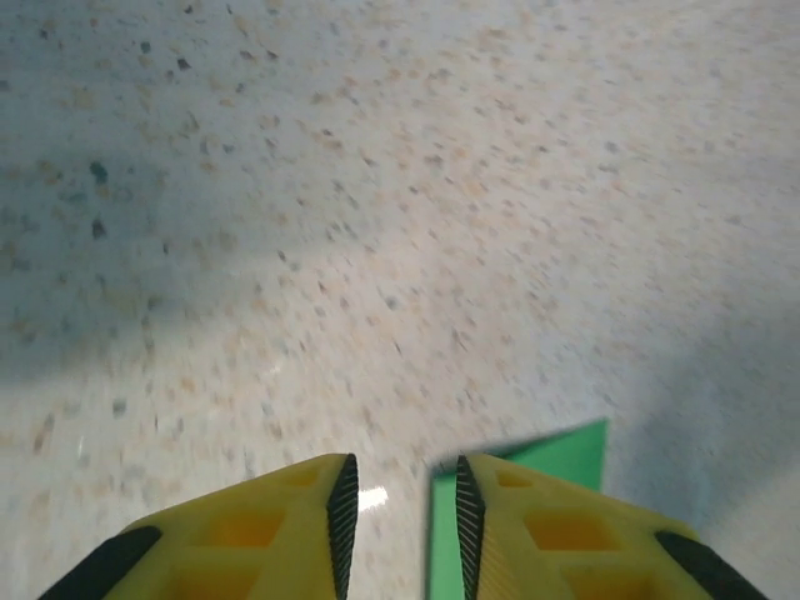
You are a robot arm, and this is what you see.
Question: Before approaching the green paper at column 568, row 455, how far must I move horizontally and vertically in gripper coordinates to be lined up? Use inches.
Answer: Go 2.7 inches to the right and 3.1 inches down.

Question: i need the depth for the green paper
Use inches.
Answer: Looks like 8.0 inches.

